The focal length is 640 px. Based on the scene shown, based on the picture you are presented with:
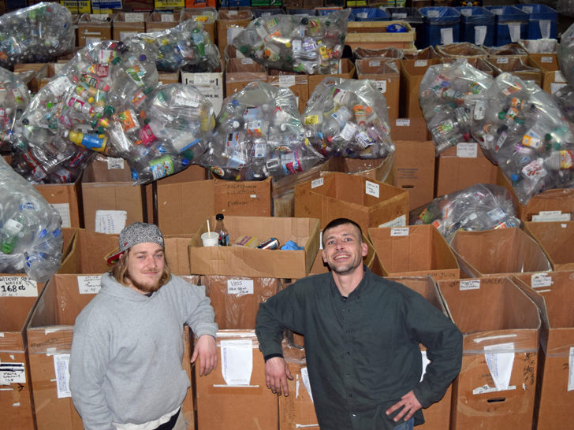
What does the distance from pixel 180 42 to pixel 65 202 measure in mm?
1782

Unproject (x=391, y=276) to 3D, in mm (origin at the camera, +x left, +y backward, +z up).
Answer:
(-482, -2968, -285)

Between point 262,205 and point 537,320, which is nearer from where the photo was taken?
point 537,320

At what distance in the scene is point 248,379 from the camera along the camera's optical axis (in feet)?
9.04

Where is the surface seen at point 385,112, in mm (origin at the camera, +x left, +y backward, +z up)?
(-634, -4121, 659)

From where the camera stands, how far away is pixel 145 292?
229cm

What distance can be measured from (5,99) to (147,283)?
2283 millimetres

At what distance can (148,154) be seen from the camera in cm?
373

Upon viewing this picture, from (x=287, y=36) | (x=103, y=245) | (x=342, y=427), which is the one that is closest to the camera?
(x=342, y=427)

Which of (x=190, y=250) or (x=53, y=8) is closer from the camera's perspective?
(x=190, y=250)

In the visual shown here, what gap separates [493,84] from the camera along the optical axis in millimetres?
4136

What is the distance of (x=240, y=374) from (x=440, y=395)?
862 millimetres

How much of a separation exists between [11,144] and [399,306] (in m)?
2.78

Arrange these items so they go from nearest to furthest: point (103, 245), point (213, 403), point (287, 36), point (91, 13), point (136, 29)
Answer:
point (213, 403), point (103, 245), point (287, 36), point (136, 29), point (91, 13)

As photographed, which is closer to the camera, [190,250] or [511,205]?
[190,250]

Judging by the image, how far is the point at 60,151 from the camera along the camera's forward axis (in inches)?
153

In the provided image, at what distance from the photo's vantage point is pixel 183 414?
107 inches

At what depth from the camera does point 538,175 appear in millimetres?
3811

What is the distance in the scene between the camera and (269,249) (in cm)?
309

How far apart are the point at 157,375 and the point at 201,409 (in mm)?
627

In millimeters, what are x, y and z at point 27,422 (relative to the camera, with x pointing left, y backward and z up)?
(1116, -2774, -893)

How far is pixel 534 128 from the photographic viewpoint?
3.87 metres

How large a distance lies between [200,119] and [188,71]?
4.81ft
